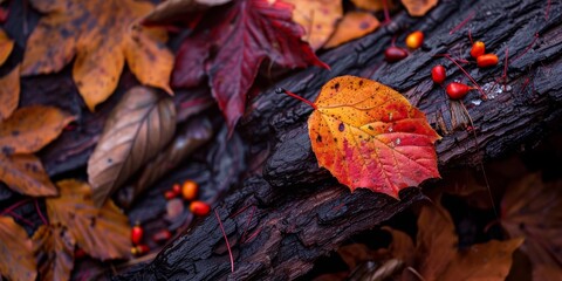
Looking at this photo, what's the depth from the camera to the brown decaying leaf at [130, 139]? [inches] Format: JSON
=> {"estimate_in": 14.2}
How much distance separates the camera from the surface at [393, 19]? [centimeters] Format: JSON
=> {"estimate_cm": 36.7}
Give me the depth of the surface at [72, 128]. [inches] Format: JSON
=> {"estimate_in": 15.1}
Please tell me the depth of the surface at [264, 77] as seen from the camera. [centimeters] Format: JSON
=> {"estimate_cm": 37.2}
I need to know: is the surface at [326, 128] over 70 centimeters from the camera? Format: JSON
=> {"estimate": false}
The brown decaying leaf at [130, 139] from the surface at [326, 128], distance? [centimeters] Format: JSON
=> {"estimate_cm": 11.6}
